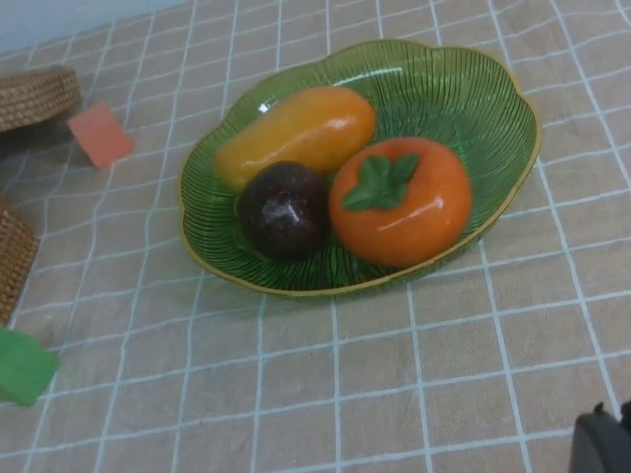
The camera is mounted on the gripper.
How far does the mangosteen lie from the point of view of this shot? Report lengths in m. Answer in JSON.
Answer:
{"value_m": 0.429}
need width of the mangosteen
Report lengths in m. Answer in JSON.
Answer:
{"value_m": 0.056}
